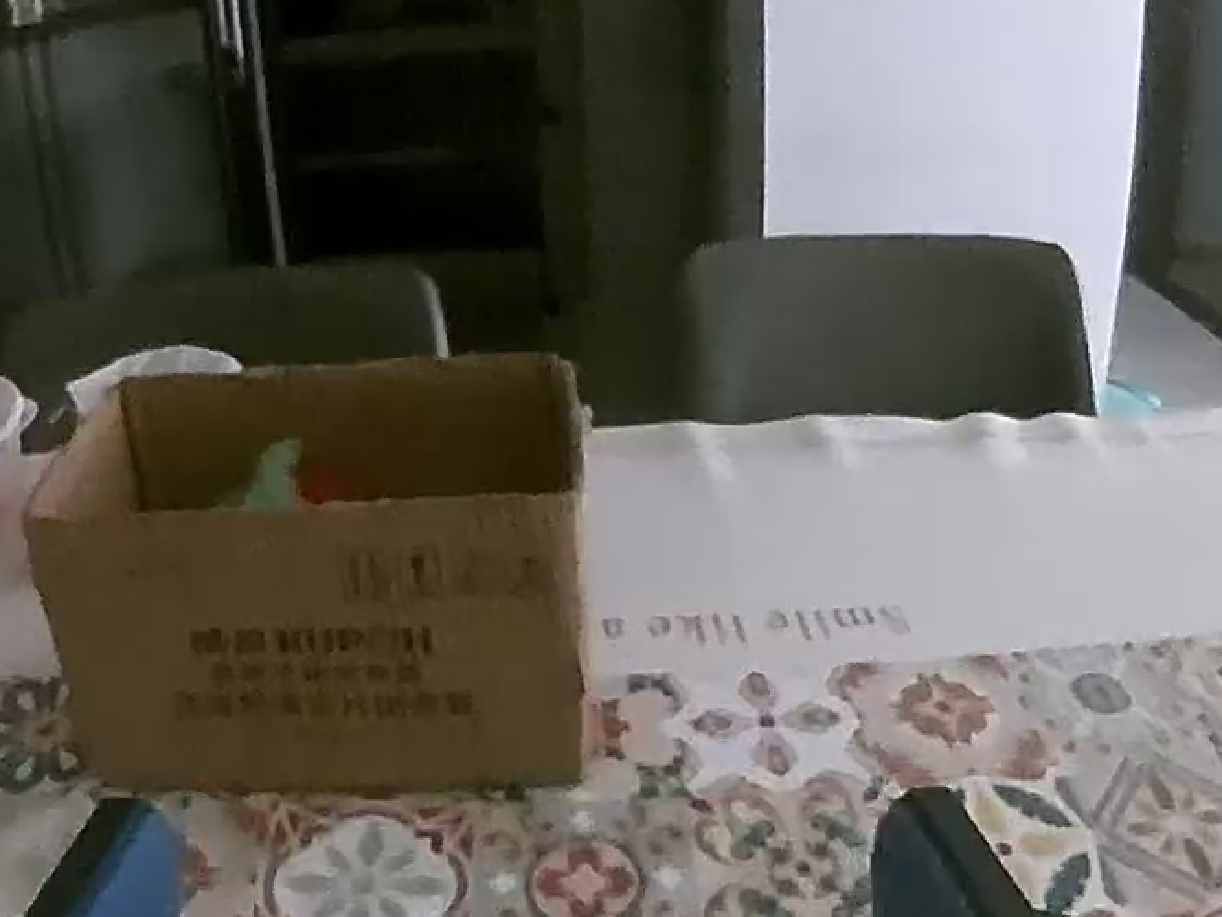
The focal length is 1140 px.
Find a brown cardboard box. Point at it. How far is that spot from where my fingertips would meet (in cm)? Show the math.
Where the fingertips would meet: pixel (529, 818), depth ≈ 12.9 cm
Brown cardboard box: pixel (407, 638), depth ≈ 45.6 cm
Forward = object depth − fingertip depth = 45.6 − 12.9 = 32.7 cm
Right of the fingertips ≈ -4.7 cm
Down from the fingertips ≈ 1.7 cm
Total distance = √(forward² + right² + down²) = √(32.7² + (-4.7)² + 1.7²) = 33.1 cm
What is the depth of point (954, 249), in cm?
88.1
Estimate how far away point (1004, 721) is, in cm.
51.8
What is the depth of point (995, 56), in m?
1.444
